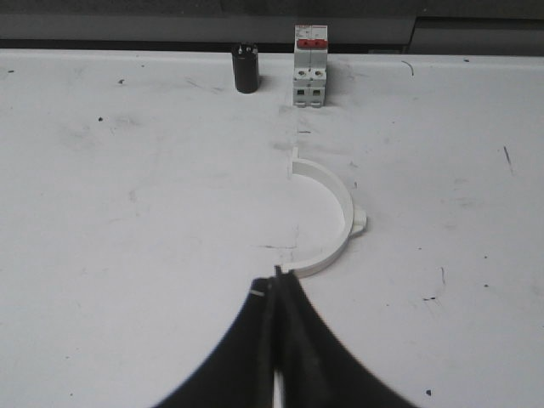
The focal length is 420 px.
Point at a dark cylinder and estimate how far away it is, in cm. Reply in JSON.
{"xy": [244, 53], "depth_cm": 46.0}
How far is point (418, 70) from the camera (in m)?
0.512
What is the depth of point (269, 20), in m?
0.514
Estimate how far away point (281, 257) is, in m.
0.379
